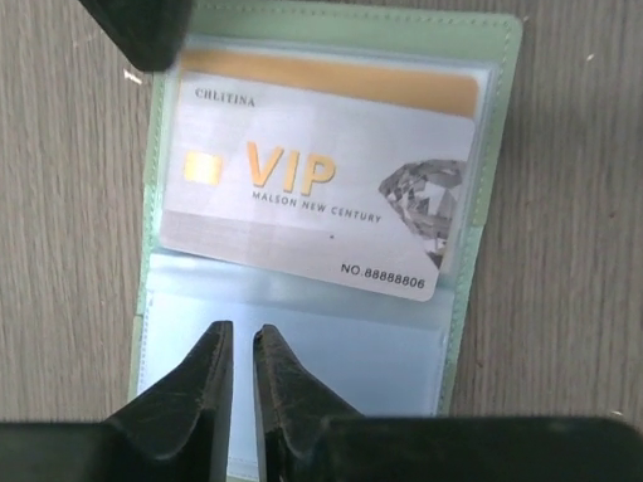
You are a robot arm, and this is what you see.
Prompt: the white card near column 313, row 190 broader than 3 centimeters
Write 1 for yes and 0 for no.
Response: 1

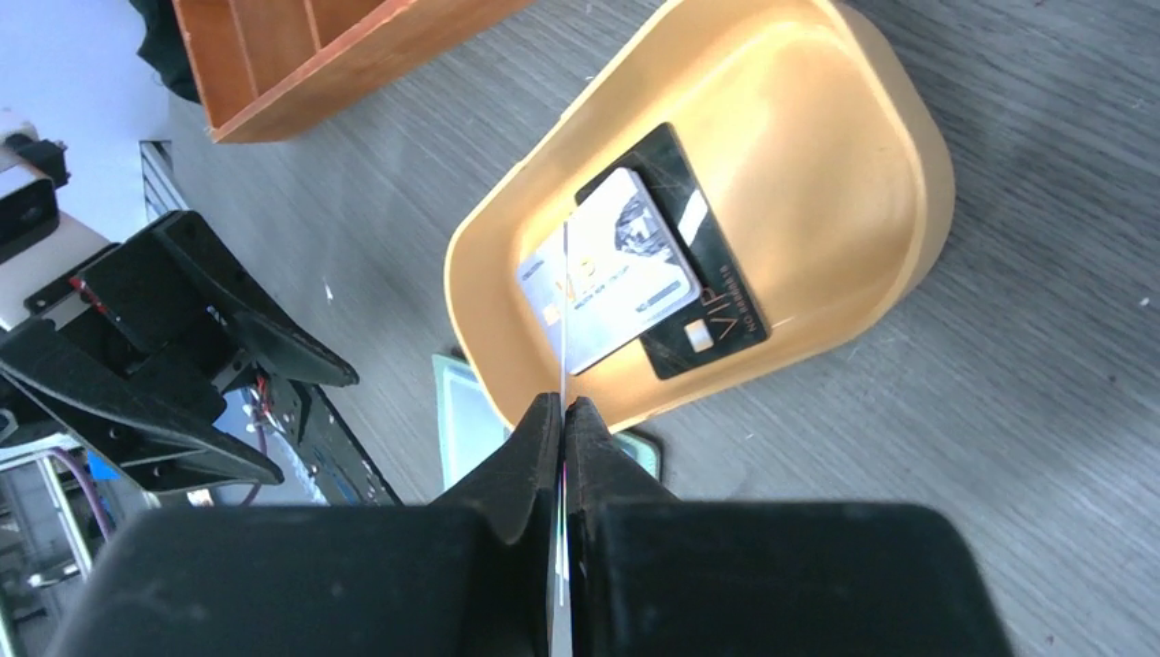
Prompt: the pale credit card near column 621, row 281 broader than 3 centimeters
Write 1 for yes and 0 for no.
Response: 1

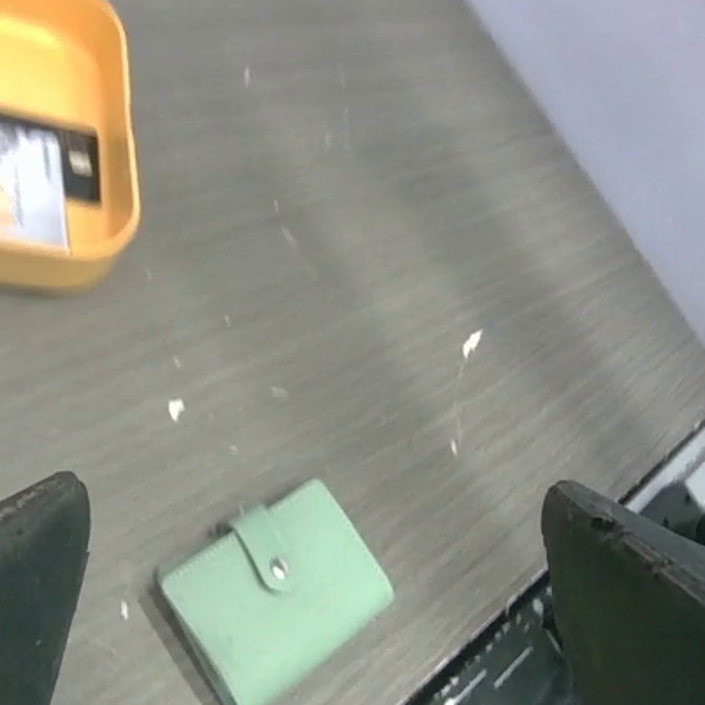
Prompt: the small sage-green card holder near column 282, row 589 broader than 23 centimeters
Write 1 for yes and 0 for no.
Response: 0

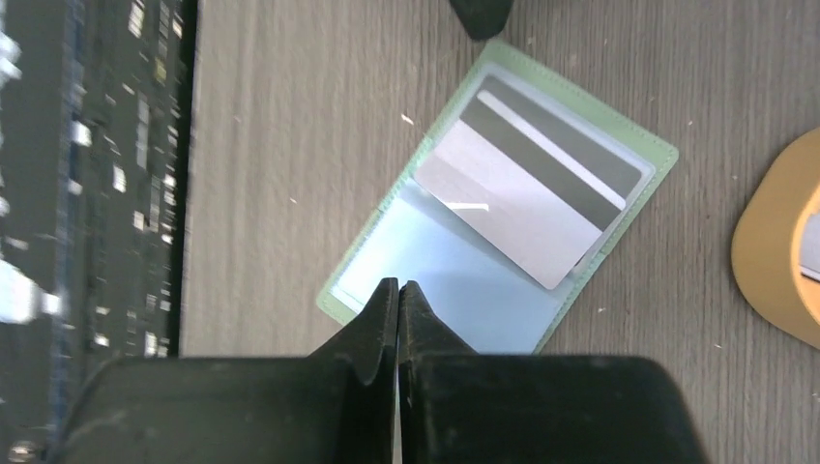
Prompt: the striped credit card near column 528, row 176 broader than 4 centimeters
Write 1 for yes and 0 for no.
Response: 1

